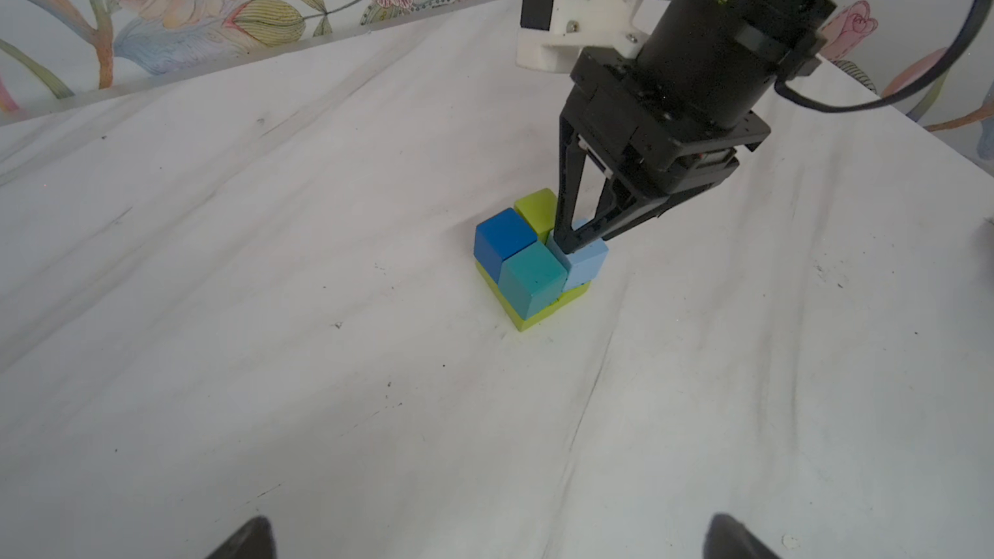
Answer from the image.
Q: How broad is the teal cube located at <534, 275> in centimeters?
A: Approx. 3.9 centimetres
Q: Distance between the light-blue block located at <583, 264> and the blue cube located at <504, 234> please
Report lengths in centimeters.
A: Approx. 5.3 centimetres
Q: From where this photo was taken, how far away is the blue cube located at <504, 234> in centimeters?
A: Approx. 28.4 centimetres
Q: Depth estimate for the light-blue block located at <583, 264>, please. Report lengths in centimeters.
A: Approx. 28.1 centimetres
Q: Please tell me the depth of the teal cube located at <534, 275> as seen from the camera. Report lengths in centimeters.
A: Approx. 27.0 centimetres
